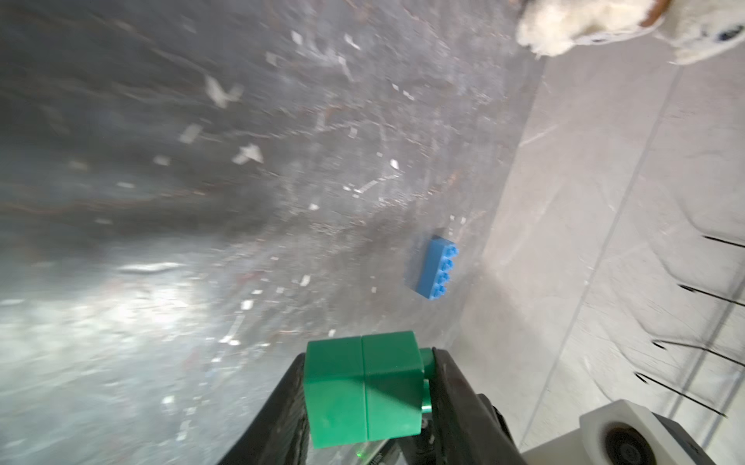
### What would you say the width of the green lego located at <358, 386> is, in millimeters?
~36 millimeters.

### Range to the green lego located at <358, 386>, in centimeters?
~7.5 centimeters.

